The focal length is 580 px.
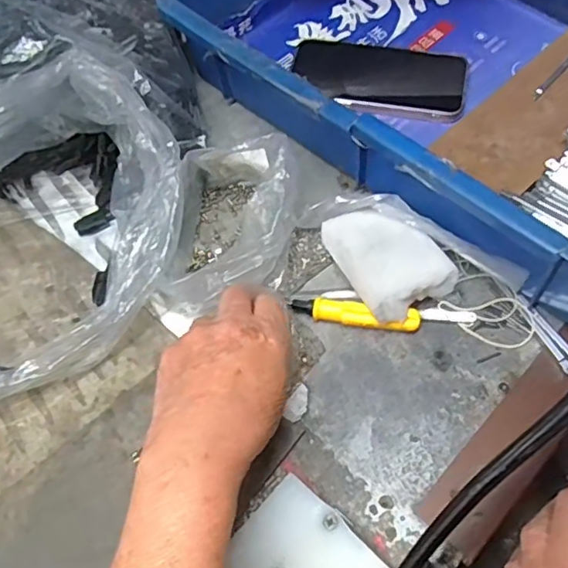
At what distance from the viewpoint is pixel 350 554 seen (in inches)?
11.97

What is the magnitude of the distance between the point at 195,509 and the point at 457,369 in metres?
0.20

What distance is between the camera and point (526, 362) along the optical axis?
36.0 centimetres

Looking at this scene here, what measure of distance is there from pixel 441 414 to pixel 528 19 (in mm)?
382

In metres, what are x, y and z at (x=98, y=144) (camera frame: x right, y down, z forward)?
(-0.144, -0.109, 0.457)

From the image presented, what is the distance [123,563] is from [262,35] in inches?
17.47

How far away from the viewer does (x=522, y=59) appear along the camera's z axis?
49.2 cm

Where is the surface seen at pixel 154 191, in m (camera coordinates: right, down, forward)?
(-0.083, -0.059, 0.374)

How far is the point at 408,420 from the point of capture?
34.8 centimetres

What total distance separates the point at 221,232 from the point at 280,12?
0.23 meters

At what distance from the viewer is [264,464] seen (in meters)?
0.34

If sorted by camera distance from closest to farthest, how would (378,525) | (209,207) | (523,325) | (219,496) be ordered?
(219,496), (378,525), (523,325), (209,207)

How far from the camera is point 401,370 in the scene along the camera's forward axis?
0.37 meters

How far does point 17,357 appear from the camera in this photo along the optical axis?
383 mm

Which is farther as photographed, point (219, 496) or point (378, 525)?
point (378, 525)

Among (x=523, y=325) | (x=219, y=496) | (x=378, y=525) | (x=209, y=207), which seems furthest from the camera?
(x=209, y=207)

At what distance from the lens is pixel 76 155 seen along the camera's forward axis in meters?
0.46

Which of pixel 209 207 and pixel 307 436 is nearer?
pixel 307 436

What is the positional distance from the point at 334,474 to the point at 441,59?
371 millimetres

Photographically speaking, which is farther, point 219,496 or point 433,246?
point 433,246

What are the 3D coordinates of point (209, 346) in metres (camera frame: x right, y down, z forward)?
(-0.039, 0.033, 0.304)

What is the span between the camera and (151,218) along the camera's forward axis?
380mm

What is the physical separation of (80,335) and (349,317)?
168mm
